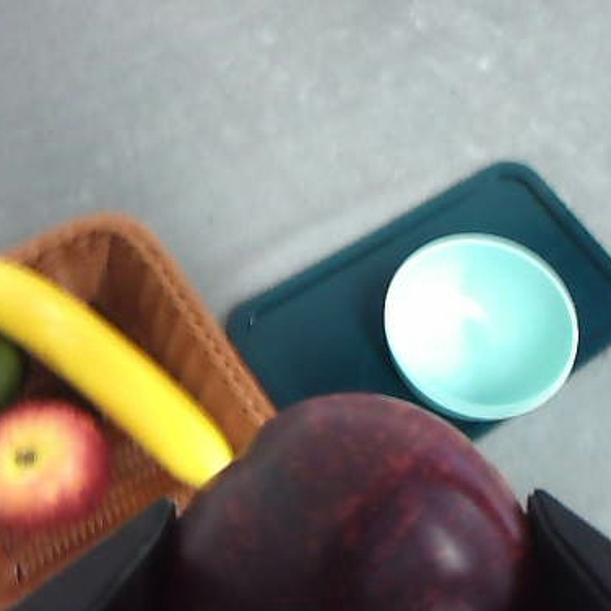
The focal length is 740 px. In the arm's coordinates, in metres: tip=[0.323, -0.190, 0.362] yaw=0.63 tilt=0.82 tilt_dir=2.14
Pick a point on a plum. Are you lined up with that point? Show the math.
Plum: pixel (355, 563)
Going straight down, the gripper lands at: (361, 516)
Gap right in the image ~ -0.002 m
Gap up in the image ~ -0.012 m
Image right, in the arm's axes = (cos(yaw), sin(yaw)) = (cos(0.63), sin(0.63)) = (0.808, 0.589)
Image up, in the arm's axes = (-sin(yaw), cos(yaw)) = (-0.589, 0.808)
Move = gap right * image right + gap up * image up = -0.002 * (0.808, 0.589) + (-0.012) * (-0.589, 0.808) = (0.005, -0.011) m
New position = tip + move = (0.323, -0.190) + (0.005, -0.011) = (0.328, -0.201) m
Length of the move = sqrt(0.005**2 + (-0.011)**2) = 0.012 m
Lined up (within 0.02 m)? 0.012 < 0.02, so yes
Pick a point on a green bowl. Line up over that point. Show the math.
Green bowl: pixel (481, 327)
Going straight down, the gripper lands at: (361, 516)
Gap right in the image ~ 0.105 m
Gap up in the image ~ 0.204 m
Image right, in the arm's axes = (cos(yaw), sin(yaw)) = (cos(0.63), sin(0.63)) = (0.808, 0.589)
Image up, in the arm's axes = (-sin(yaw), cos(yaw)) = (-0.589, 0.808)
Move = gap right * image right + gap up * image up = 0.105 * (0.808, 0.589) + 0.204 * (-0.589, 0.808) = (-0.035, 0.227) m
New position = tip + move = (0.323, -0.190) + (-0.035, 0.227) = (0.288, 0.037) m
Length of the move = sqrt((-0.035)**2 + 0.227**2) = 0.230 m
Lined up before moving (within 0.02 m)? 0.230 >= 0.02, so no
